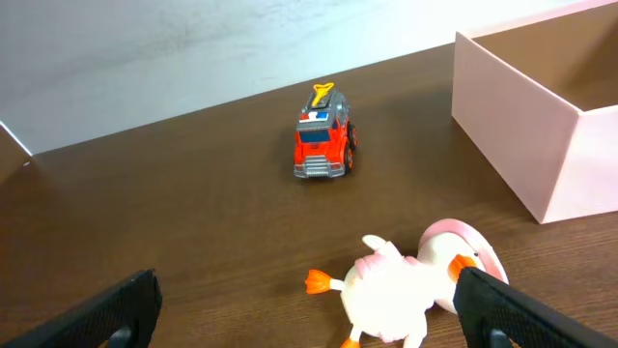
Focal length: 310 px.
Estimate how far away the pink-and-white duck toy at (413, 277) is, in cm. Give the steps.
Real size ≈ 10.1 cm
Opposite edges: (349, 318), (480, 235)
Size in the image = sqrt((480 - 349)^2 + (318 - 235)^2) = 155 px
Distance = focal length * real size / size in the image = 310 * 10.1 / 155 = 20.2 cm
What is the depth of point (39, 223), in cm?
43.2
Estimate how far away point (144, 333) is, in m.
0.09
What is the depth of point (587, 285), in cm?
20.6
